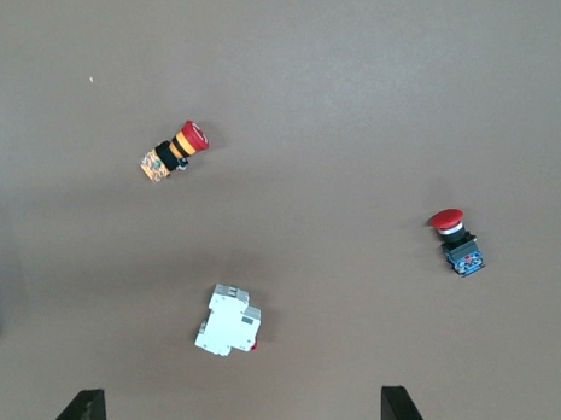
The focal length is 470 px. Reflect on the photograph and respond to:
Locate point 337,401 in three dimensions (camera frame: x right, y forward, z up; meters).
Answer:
(0.077, 0.624, -0.260)

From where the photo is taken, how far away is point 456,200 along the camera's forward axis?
0.577 meters

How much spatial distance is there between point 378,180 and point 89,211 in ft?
1.165

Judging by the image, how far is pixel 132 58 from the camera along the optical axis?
539 mm

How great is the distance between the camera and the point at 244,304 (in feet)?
1.844

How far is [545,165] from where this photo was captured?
57.1cm

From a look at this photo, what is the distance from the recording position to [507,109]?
55.8 centimetres

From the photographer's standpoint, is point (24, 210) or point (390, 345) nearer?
point (24, 210)

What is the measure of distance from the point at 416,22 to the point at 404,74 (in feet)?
0.190

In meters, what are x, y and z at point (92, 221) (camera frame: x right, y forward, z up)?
(-0.233, 0.572, -0.014)

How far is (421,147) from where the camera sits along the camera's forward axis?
564mm

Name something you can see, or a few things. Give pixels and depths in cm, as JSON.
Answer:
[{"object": "white breaker", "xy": [226, 321], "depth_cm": 56.4}]

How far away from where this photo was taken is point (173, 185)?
1.858 ft

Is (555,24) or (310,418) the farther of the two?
(310,418)

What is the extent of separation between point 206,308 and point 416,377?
0.295m

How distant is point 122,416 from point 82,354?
0.104m

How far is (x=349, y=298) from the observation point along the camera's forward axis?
0.598m
